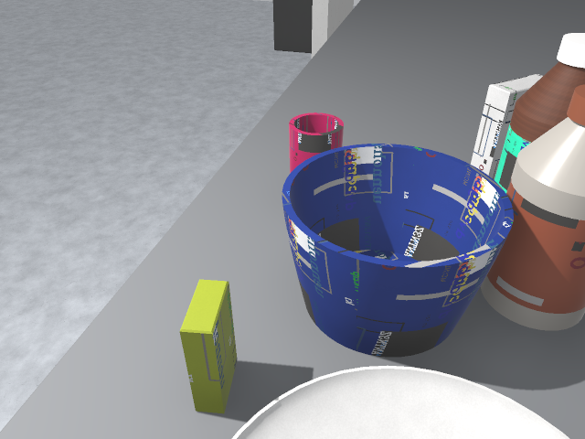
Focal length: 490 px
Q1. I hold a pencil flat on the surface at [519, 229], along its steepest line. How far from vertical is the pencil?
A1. 0 deg

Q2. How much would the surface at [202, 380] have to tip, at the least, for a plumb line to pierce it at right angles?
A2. 90 deg

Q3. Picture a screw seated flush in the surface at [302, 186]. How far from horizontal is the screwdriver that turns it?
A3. 7 deg

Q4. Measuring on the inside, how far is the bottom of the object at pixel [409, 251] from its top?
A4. 7.9 cm

